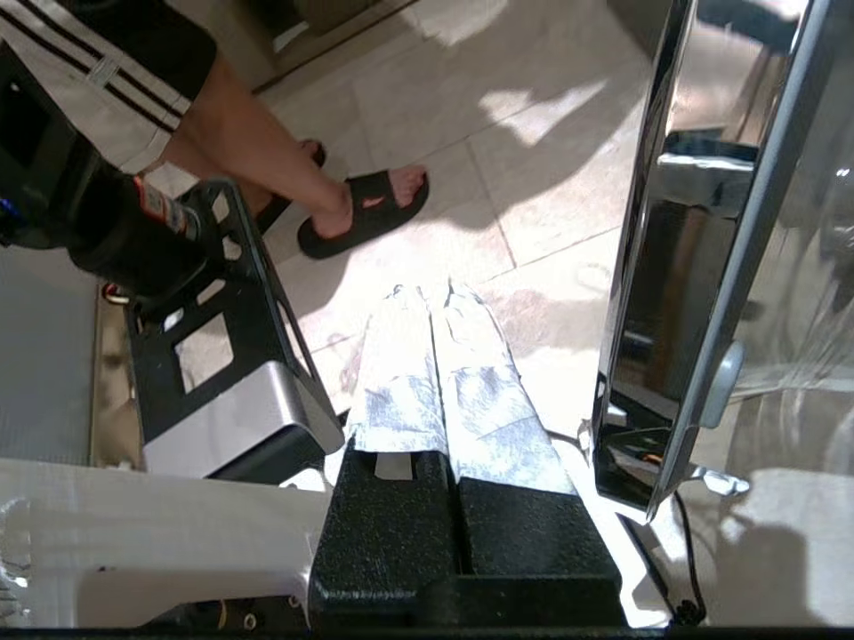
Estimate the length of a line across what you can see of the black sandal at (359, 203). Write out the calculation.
Physical size ≈ 14.5 cm
Opposite edges: (348, 178), (374, 238)
Apparent size = √((374 - 348)² + (238 - 178)²) = 65 px
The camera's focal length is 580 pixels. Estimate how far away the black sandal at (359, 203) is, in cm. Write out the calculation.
Depth = focal length × physical size / apparent size = 580 × 14.5 / 65 = 129.4 cm
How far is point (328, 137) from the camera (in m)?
1.610
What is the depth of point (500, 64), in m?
1.441
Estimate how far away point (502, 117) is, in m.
1.351
